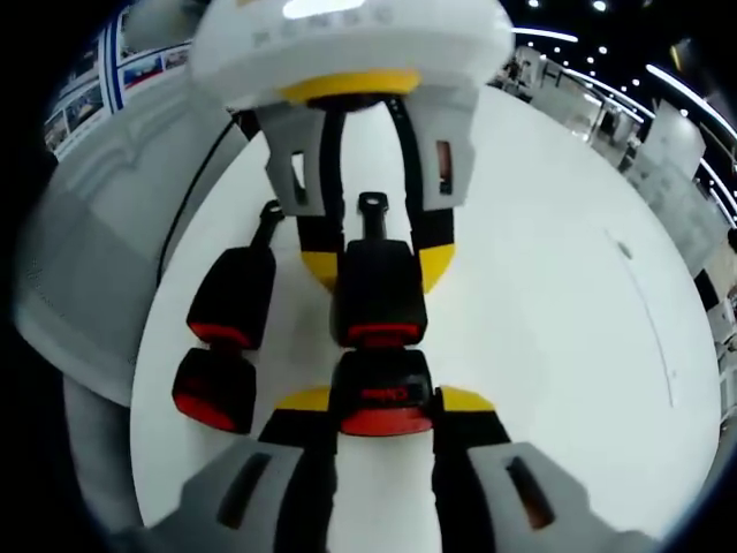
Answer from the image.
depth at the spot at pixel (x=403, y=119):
0.084 m.
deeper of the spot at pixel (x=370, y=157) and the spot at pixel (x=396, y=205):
The spot at pixel (x=370, y=157).
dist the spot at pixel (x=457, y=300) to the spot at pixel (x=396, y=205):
0.115 m.
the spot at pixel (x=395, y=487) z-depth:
0.102 m.
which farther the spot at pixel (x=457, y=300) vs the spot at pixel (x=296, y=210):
The spot at pixel (x=457, y=300).
